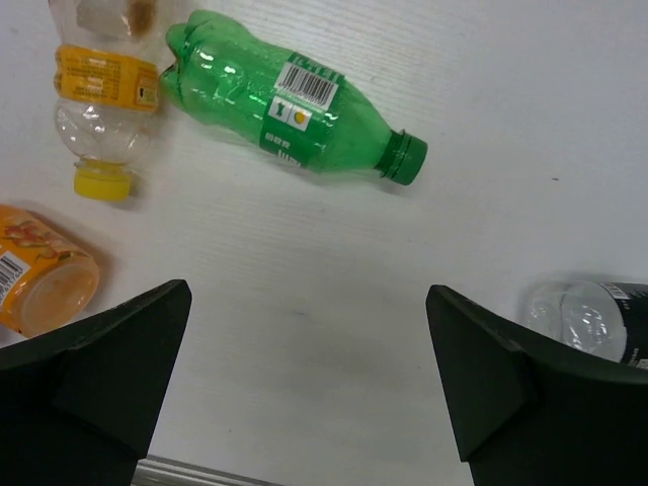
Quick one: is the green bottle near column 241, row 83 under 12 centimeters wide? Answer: yes
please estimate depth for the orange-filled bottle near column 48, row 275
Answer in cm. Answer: 23.6 centimeters
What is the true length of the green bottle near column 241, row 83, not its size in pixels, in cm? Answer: 16.0 centimeters
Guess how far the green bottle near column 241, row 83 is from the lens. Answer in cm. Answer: 21.6 centimeters
